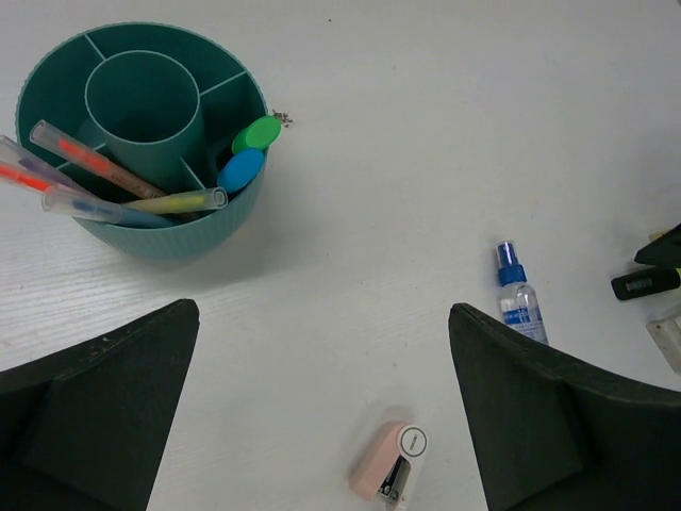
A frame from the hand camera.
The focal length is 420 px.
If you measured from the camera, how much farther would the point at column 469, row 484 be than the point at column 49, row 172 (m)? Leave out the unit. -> 0.112
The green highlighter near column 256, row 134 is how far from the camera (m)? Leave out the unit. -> 0.255
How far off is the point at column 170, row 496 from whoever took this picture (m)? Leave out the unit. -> 0.289
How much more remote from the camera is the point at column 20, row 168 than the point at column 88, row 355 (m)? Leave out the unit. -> 0.120
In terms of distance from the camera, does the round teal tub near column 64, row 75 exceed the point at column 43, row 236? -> No.
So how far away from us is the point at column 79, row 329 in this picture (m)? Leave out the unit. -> 0.303
